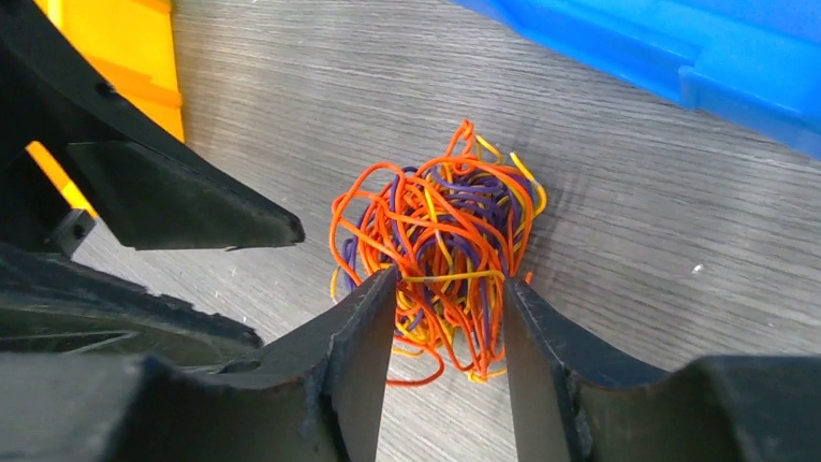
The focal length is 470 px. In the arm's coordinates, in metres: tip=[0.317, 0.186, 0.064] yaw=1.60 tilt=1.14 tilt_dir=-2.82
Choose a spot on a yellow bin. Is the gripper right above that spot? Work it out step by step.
Yellow bin: pixel (107, 8)
Going straight down, the gripper lands at: (467, 284)
Error right in the picture ≈ -0.275 m
Error up in the picture ≈ 0.195 m
Picture right, in the arm's axes = (cos(yaw), sin(yaw)) = (cos(1.60), sin(1.60)) = (-0.029, 1.000)
Picture up, in the arm's axes = (-sin(yaw), cos(yaw)) = (-1.000, -0.029)
Move = error right · picture right + error up · picture up = -0.275 · (-0.029, 1.000) + 0.195 · (-1.000, -0.029) = (-0.187, -0.281) m
Target = tip + move = (0.317, 0.186) + (-0.187, -0.281) = (0.130, -0.095) m
Distance to move = √((-0.187)² + (-0.281)²) = 0.338 m
Lined up (within 0.02 m)? 0.338 ≥ 0.02, so no
